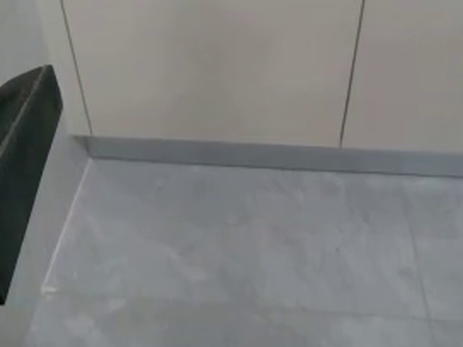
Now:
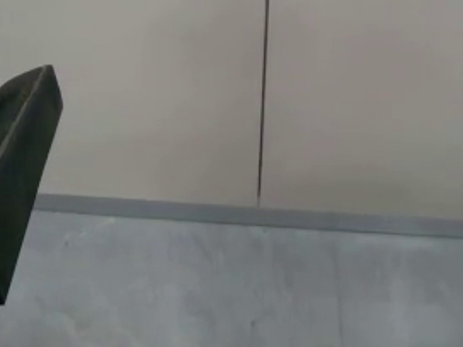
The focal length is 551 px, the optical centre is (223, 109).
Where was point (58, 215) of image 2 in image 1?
[148, 164]
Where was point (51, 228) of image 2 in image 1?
[144, 174]
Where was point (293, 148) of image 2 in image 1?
[380, 88]
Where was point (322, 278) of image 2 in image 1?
[394, 213]
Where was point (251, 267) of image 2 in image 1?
[329, 205]
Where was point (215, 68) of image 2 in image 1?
[321, 13]
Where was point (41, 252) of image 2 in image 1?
[138, 194]
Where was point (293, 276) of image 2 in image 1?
[368, 211]
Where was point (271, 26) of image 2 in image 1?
out of view
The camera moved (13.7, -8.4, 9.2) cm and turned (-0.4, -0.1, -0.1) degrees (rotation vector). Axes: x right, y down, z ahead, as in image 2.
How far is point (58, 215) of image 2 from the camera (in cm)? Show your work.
Match in image 1: (148, 164)
Lens distortion: small
Without the rotation = (148, 164) rotated by (0.4, 0.1, 0.1) degrees = (149, 160)
Disparity in x = 149 − 58 = 91 px
Pixels from centre = 149 − 223 = -74 px
Depth = (focal length × move right − pixels from centre × move ahead) / disparity = (551 × 13.7 − (-74) × 9.2) / 91 = (7548.7 − (-680.8)) / 91 = 8229.5 / 91 = 90.4 cm
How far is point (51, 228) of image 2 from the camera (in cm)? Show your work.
Match in image 1: (144, 174)
Lens distortion: small
Without the rotation = (144, 174) rotated by (0.4, 0.1, 0.1) degrees = (145, 170)
Disparity in x = 145 − 51 = 94 px
Pixels from centre = 145 − 223 = -78 px
Depth = (focal length × move right − pixels from centre × move ahead) / disparity = (551 × 13.7 − (-78) × 9.2) / 94 = (7548.7 − (-717.6)) / 94 = 8266.3 / 94 = 87.9 cm
